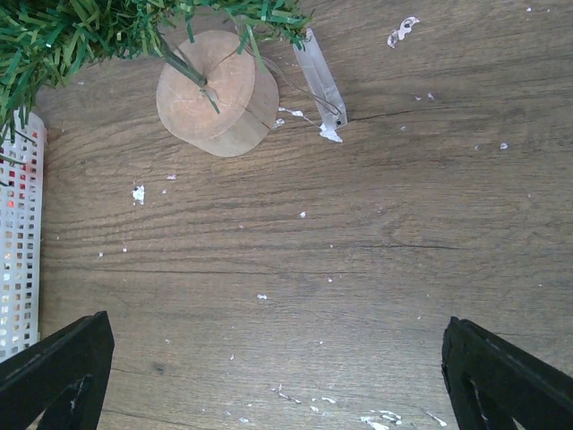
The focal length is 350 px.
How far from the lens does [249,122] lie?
28.1cm

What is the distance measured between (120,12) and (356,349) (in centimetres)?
26.1

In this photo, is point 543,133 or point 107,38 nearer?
point 107,38

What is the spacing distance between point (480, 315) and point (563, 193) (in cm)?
9.9

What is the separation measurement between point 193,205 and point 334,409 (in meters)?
0.213

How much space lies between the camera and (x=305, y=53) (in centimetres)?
28.6

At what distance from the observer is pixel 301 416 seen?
278 mm

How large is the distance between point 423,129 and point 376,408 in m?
0.214

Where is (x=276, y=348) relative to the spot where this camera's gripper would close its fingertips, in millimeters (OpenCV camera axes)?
(-9, 77, 195)

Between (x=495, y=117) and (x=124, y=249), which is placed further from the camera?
(x=124, y=249)

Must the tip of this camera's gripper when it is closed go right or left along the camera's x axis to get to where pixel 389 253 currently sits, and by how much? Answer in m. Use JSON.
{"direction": "right", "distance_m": 0.079}

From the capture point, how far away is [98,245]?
371 mm

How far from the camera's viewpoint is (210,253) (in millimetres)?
322

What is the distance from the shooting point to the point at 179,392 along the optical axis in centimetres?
31.9

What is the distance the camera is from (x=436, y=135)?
26.4 centimetres

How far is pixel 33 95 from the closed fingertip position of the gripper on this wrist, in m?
0.161

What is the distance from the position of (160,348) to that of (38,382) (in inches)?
11.54

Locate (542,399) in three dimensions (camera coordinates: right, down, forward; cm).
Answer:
(4.8, 3.4, 6.4)

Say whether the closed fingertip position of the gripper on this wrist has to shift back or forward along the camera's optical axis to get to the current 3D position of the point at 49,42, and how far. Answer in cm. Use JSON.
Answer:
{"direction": "forward", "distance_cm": 5.0}

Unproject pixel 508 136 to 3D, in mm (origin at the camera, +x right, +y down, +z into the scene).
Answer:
(159, -56, 247)

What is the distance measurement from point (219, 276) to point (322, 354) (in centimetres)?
11.2

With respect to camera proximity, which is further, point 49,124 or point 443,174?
point 49,124

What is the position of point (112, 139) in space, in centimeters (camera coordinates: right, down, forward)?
(-18.9, -8.3, 38.0)

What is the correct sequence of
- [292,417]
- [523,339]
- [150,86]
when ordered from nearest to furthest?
1. [523,339]
2. [292,417]
3. [150,86]

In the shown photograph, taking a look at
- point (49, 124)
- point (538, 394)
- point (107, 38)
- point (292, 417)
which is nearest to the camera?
point (538, 394)

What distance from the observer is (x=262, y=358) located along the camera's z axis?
29.4cm

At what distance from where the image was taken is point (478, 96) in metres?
0.256
